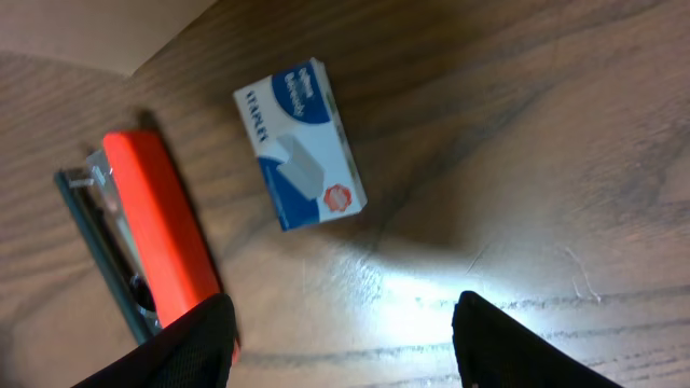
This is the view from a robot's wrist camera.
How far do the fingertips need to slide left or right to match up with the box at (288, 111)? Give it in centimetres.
1.7 cm to the left
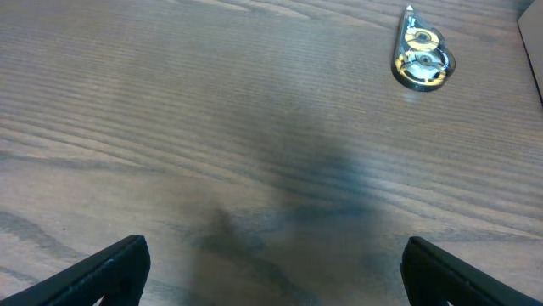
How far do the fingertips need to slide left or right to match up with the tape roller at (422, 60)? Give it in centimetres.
12.3 cm to the right
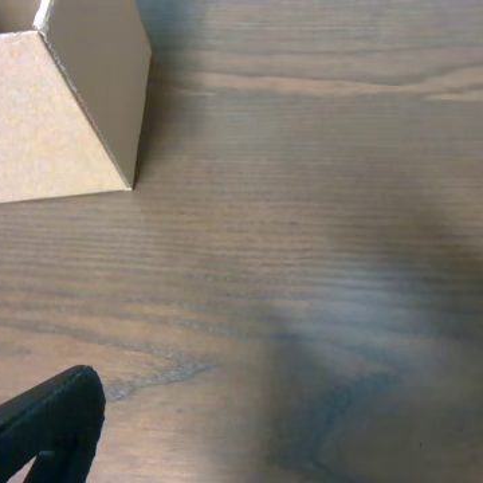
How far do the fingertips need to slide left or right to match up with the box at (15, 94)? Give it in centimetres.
12.8 cm to the left
